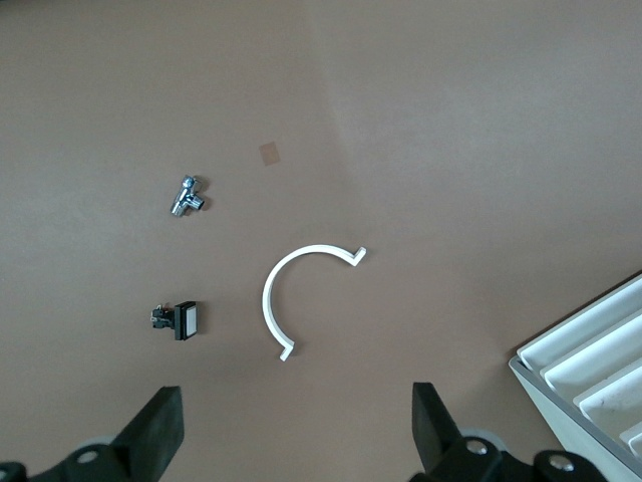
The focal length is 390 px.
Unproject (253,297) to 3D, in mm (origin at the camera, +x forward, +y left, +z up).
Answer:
(570, 104, -77)

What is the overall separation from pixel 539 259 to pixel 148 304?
1.885 ft

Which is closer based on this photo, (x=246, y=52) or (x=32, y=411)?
(x=246, y=52)

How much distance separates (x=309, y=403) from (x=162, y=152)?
1.399 feet

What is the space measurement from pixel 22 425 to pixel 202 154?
0.499 meters

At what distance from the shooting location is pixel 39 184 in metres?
0.561

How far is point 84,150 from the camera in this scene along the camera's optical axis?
1.822ft

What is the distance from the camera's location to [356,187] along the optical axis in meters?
0.553

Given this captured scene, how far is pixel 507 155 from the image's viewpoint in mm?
546

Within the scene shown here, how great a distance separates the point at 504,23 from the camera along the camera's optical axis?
1.741 ft

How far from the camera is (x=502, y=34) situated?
532mm

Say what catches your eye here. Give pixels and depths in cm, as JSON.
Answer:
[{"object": "drawer", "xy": [592, 352], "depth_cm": 48.6}]

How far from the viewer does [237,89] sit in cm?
54.4

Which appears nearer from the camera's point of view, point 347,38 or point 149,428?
point 149,428

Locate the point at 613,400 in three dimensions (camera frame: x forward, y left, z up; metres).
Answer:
(0.417, -0.313, -0.167)

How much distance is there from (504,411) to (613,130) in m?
0.434

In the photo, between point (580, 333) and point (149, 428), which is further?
point (580, 333)

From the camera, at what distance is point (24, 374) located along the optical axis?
1.923 ft
